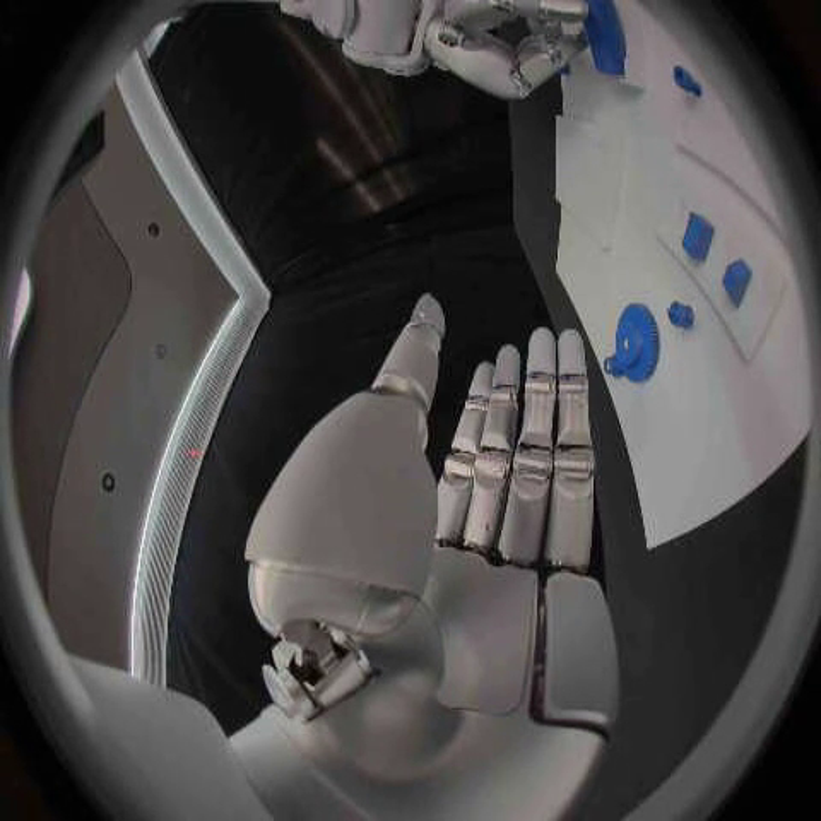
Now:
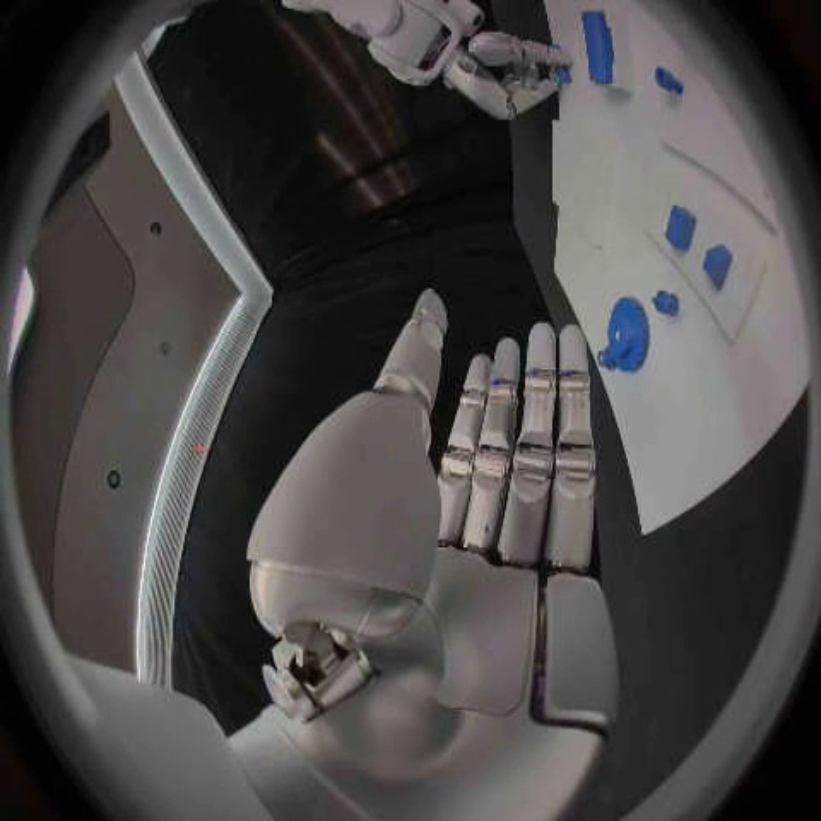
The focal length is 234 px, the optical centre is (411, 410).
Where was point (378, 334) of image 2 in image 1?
[376, 338]
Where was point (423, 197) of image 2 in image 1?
[422, 201]
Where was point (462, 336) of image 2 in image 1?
[461, 341]
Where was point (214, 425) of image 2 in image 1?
[210, 428]
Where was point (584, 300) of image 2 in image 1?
[588, 303]
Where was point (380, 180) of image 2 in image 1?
[379, 184]
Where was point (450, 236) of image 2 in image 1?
[449, 241]
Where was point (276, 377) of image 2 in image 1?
[273, 381]
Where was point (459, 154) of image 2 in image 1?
[458, 158]
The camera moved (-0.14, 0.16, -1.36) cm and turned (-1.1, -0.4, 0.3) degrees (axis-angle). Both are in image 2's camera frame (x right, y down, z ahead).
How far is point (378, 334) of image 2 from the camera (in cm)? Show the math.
In image 1: (376, 338)
Lens distortion: too large to triangulate
Depth by eye: about 100.1 cm
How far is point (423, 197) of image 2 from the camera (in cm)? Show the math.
In image 1: (422, 201)
Lens distortion: too large to triangulate
Depth by eye: about 106.1 cm
